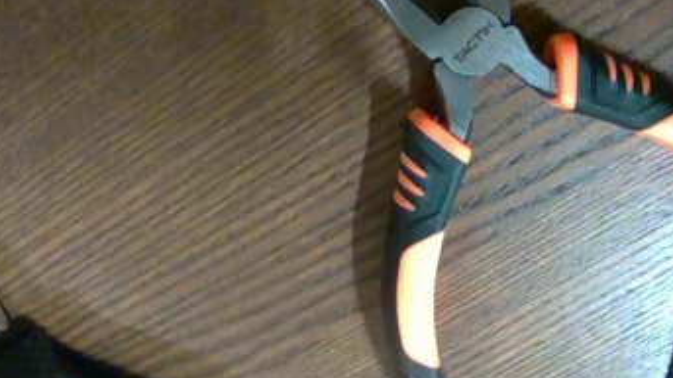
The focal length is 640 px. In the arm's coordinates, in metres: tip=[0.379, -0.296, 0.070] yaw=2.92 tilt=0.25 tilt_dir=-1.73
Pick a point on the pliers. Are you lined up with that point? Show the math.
Pliers: at (589, 79)
Going straight down, the gripper lands at: (365, 204)
Gap right in the image ~ 0.053 m
Gap up in the image ~ 0.035 m
Image right, in the arm's axes = (cos(yaw), sin(yaw)) = (cos(2.92), sin(2.92)) = (-0.976, 0.220)
Image up, in the arm's axes = (-sin(yaw), cos(yaw)) = (-0.220, -0.976)
Move = gap right * image right + gap up * image up = 0.053 * (-0.976, 0.220) + 0.035 * (-0.220, -0.976) = (-0.059, -0.023) m
Goal = tip + move = (0.379, -0.296) + (-0.059, -0.023) = (0.320, -0.319) m
Length of the move = sqrt((-0.059)**2 + (-0.023)**2) = 0.063 m
Lined up (within 0.02 m)? 0.063 >= 0.02, so no
